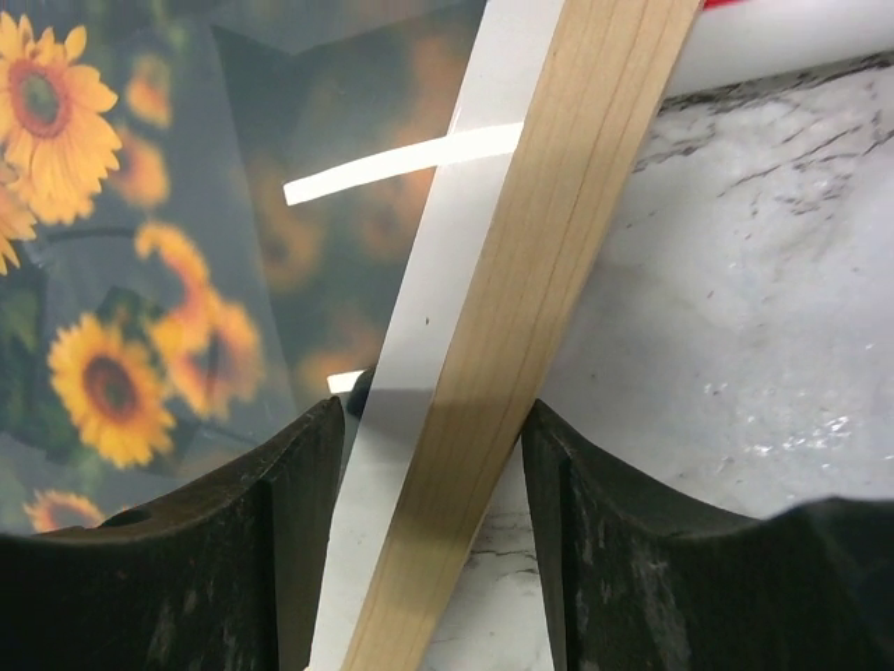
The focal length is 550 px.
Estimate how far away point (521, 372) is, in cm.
12.7
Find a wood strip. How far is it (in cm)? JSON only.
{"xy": [616, 48], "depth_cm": 10.8}
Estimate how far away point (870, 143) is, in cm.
12.2
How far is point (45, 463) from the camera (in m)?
0.21
